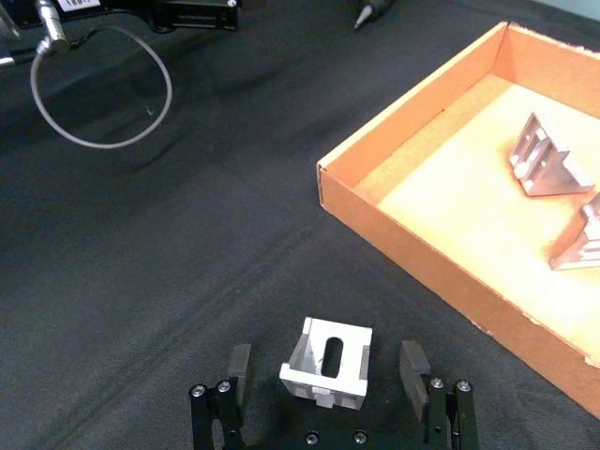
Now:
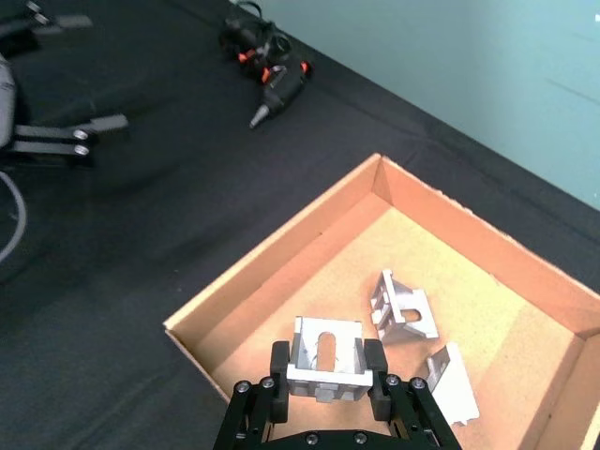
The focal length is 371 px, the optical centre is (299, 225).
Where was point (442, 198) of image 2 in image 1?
[584, 54]
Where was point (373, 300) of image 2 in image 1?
[514, 157]
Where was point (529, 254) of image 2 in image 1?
out of view
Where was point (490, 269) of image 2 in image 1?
out of view
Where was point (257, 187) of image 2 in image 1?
[370, 77]
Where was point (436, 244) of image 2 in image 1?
[571, 113]
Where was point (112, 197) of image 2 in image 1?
[233, 93]
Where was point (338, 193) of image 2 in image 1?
[466, 60]
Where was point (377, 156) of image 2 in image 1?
[503, 24]
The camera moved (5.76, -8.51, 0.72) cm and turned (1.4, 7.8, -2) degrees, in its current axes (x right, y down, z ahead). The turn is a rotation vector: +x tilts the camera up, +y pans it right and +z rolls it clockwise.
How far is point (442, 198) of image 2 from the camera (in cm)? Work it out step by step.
Match in image 1: (584, 54)
Lens distortion: small
Corrected for the turn = (584, 54) rotated by (-1.4, -7.8, 2) degrees = (513, 87)
Shift in y = 87 - 198 = -111 px
Pixels from centre = 87 - 225 = -138 px
Depth = (focal length * move down - pixels from centre * move ahead) / shift = (371 * (-8.51) - (-138) * 0.72) / (-111) = (-3157.21 - (-99.36)) / (-111) = -3057.85 / (-111) = 27.5 cm
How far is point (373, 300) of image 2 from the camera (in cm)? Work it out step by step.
Match in image 1: (514, 157)
Lens distortion: small
Corrected for the turn = (514, 157) rotated by (-1.4, -7.8, 2) degrees = (452, 177)
Shift in y = 177 - 300 = -123 px
Pixels from centre = 177 - 225 = -48 px
Depth = (focal length * move down - pixels from centre * move ahead) / shift = (371 * (-8.51) - (-48) * 0.72) / (-123) = (-3157.21 - (-34.56)) / (-123) = -3122.65 / (-123) = 25.4 cm
